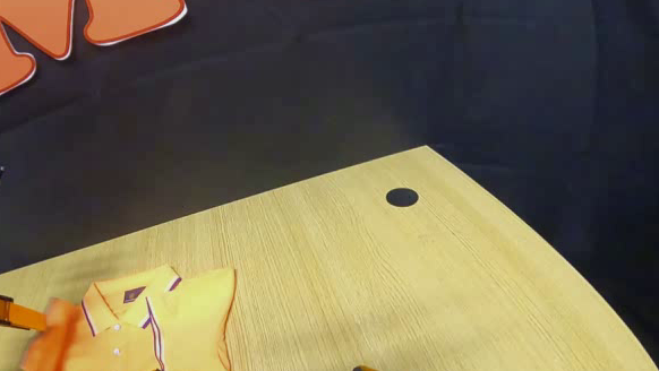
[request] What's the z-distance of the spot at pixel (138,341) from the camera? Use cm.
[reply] 38.3 cm
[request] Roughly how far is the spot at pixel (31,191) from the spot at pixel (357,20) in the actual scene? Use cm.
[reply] 66.0 cm
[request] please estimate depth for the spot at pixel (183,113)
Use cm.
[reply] 53.1 cm
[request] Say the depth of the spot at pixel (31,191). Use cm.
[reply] 49.5 cm
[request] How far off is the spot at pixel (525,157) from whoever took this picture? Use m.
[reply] 0.834 m
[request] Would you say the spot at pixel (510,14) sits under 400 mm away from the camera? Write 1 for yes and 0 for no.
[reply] 0
